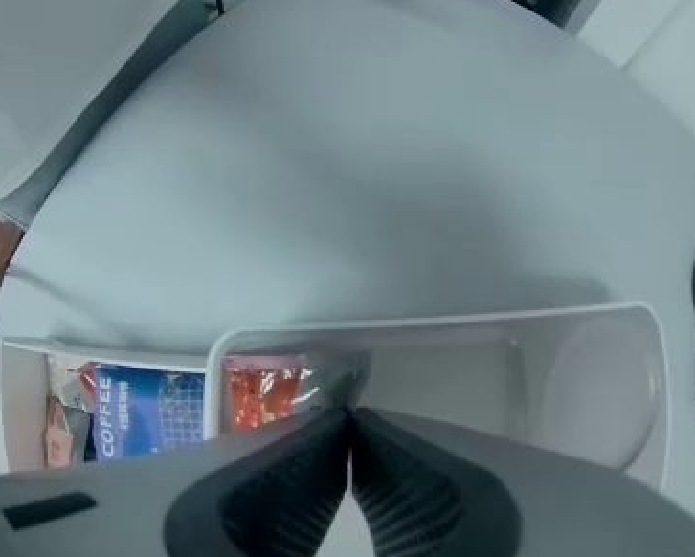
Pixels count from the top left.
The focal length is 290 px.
farther one between the spot at (209, 113) and the blue packet at pixel (152, 412): the spot at (209, 113)
nearest to cam (the red packet at pixel (261, 393)|the spot at (582, 79)): the red packet at pixel (261, 393)
closer: the spot at (182, 98) or the spot at (336, 270): the spot at (336, 270)
the spot at (301, 20) depth (from camera): 276 mm
farther of the spot at (159, 318) and the spot at (200, 83): the spot at (200, 83)
direct distance the red packet at pixel (261, 393)–the blue packet at pixel (152, 412): 89 mm
